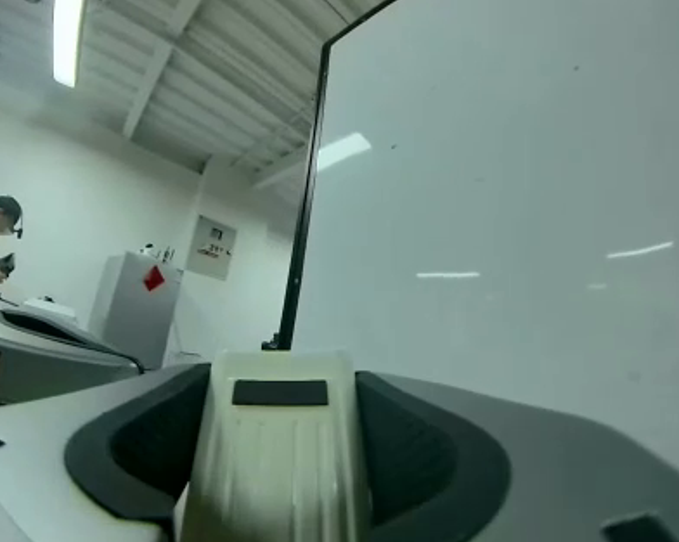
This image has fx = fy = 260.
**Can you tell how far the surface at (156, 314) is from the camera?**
164 centimetres

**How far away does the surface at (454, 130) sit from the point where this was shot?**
20 centimetres

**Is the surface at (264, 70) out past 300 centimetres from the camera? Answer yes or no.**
No

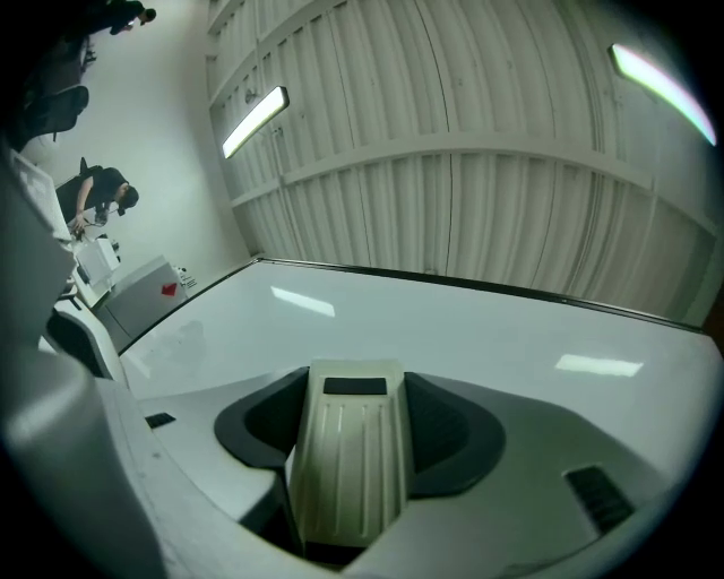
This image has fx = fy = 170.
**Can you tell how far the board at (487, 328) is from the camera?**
12 centimetres

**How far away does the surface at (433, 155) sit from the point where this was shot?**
95 centimetres

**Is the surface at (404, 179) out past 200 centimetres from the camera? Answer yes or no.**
No

